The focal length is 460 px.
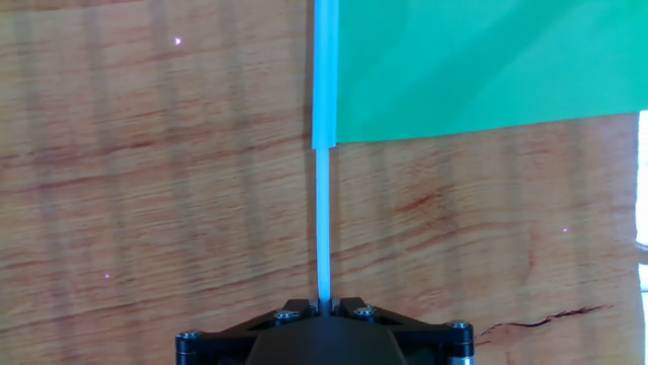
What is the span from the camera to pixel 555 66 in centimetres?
27.5

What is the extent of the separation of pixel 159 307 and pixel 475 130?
22.0cm

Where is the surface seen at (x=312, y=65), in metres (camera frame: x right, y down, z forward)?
(-0.009, -0.074, 0.273)

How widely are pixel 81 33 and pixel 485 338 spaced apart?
0.999 ft

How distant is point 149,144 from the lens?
0.899ft

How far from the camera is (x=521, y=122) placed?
277 mm

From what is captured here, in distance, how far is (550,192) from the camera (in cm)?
28.0

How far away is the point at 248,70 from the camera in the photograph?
27.2 centimetres

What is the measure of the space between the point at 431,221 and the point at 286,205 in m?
0.090

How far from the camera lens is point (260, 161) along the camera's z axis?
276 millimetres

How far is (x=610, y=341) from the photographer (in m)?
0.287

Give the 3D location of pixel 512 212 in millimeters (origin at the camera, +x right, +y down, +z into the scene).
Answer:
(113, 14, 281)

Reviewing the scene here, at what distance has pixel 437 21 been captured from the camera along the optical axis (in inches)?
10.68

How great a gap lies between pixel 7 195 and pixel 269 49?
0.180 m

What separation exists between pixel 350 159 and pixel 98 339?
0.621ft

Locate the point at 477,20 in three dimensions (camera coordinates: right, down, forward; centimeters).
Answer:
(8.8, -9.9, 27.2)

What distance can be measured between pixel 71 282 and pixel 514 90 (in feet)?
0.957

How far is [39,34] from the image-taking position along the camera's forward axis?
0.880 feet
